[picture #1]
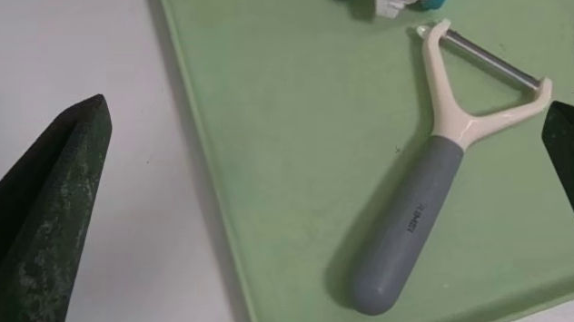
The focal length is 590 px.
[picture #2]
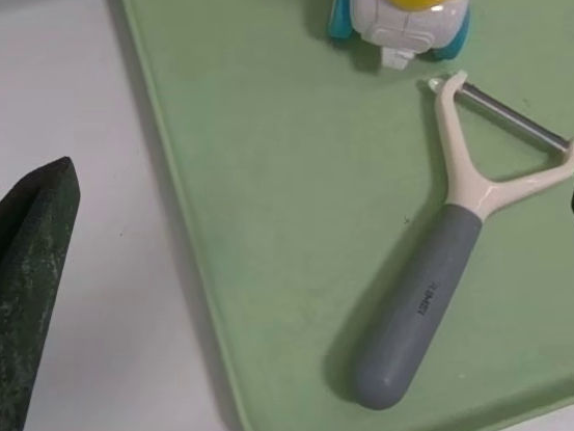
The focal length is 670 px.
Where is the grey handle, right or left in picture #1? right
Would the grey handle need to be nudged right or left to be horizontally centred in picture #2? left
